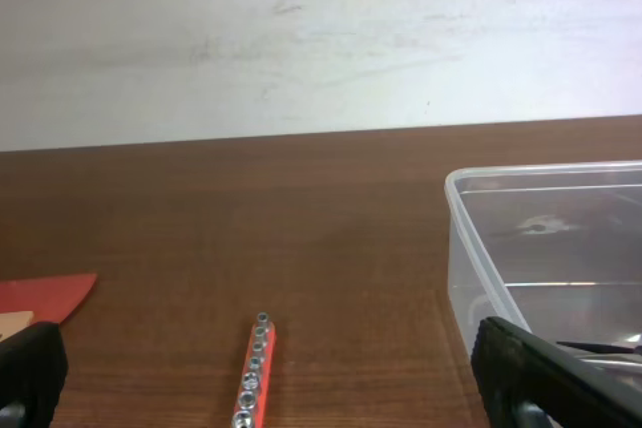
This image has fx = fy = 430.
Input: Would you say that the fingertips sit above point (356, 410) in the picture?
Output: yes
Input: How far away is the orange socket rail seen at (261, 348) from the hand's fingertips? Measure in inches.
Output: 7.9 inches
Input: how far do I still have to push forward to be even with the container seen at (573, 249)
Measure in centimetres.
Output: 19.6 centimetres
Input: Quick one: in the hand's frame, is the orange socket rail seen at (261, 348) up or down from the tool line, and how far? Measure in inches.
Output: down by 5.7 inches
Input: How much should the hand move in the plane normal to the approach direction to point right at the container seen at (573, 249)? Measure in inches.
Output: right by 8.8 inches; down by 4.2 inches
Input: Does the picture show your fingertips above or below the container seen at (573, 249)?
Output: below
